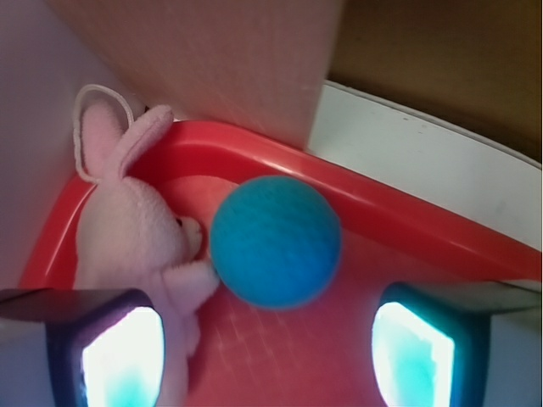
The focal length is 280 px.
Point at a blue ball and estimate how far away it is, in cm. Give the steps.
Location: (276, 233)
Opposite edges: (275, 176), (275, 309)
Apparent size = 309 - 176 = 133 px
True size: about 4.0 cm
Depth = focal length * true size / apparent size = 280 * 4.0 / 133 = 8.4 cm
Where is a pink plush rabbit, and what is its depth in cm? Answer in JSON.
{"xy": [134, 245], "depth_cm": 8.3}
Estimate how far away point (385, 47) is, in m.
0.10
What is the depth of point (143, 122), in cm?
9.8
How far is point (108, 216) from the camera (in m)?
0.09
